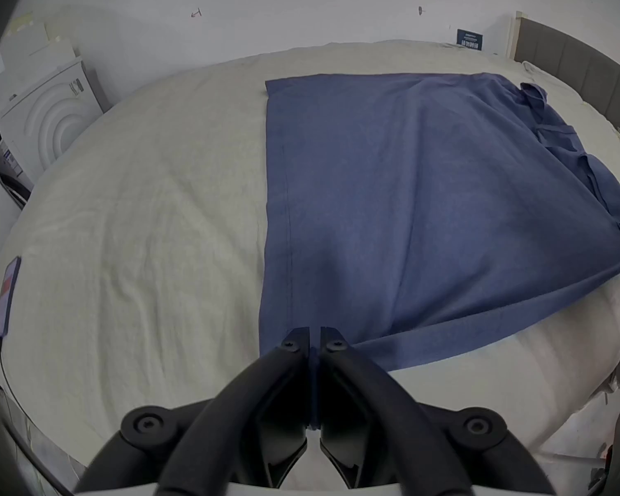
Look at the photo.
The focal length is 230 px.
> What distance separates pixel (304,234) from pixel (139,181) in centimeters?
~24.9 cm
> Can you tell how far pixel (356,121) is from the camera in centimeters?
~25.8 cm
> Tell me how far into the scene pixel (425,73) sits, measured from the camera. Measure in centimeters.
~36.2 cm
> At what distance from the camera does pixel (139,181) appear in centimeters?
~25.0 cm
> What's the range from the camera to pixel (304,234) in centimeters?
~17.8 cm
